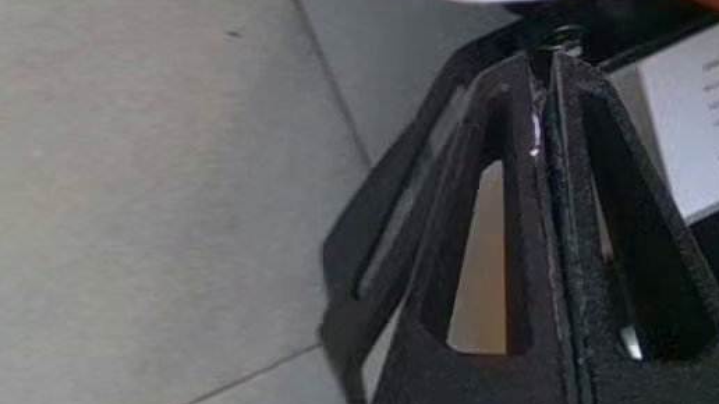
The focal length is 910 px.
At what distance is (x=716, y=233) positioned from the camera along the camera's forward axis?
42.2 centimetres

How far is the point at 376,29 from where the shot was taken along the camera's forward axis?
2.017 ft

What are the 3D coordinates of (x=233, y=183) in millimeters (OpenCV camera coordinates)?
(-84, -14, 647)

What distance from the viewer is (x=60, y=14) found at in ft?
1.849

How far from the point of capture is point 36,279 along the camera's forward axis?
646 mm

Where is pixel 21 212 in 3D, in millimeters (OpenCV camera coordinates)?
(-215, 5, 620)

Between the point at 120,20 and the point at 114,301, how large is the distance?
206mm

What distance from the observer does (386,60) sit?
63.0 centimetres

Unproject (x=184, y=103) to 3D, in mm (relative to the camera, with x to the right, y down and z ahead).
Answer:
(-111, -66, 609)

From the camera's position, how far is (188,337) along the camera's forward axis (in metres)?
0.701

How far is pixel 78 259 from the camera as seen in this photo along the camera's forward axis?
2.119 ft

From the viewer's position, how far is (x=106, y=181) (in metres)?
0.622

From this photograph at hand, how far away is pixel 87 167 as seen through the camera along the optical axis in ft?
2.018
